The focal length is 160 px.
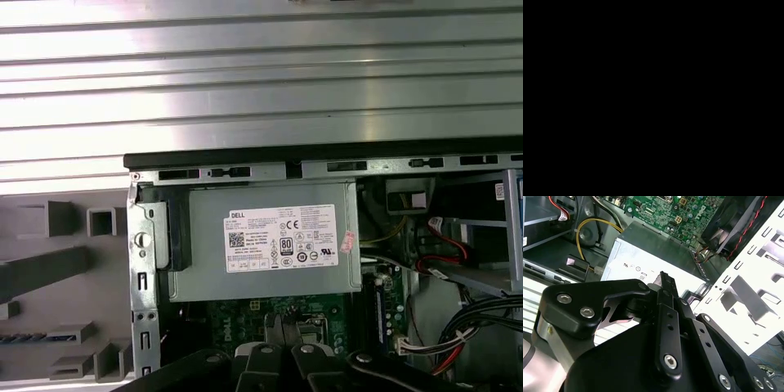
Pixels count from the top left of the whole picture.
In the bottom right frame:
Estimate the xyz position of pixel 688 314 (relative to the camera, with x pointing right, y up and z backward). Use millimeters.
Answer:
(24, -14, -110)

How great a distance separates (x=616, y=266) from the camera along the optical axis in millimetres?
216

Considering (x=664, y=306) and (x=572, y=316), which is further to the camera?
(x=664, y=306)

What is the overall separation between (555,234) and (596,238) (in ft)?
0.279

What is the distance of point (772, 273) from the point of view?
37.2 centimetres

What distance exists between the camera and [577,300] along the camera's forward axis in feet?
0.253

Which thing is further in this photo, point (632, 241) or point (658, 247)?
point (658, 247)

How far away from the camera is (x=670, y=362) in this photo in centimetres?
6.2

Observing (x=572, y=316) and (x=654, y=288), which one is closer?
(x=572, y=316)

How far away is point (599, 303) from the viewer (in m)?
0.081

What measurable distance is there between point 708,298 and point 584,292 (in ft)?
0.585

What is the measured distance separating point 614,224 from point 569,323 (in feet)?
0.914

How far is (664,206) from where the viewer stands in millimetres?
302

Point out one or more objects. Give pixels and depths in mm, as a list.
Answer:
- power supply (653,245): 248 mm

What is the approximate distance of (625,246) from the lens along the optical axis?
0.202 m

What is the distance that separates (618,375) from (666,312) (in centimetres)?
4.5

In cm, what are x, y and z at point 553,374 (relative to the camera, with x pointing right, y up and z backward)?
(-24.3, -19.9, -38.9)

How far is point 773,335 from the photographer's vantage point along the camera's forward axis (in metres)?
0.486
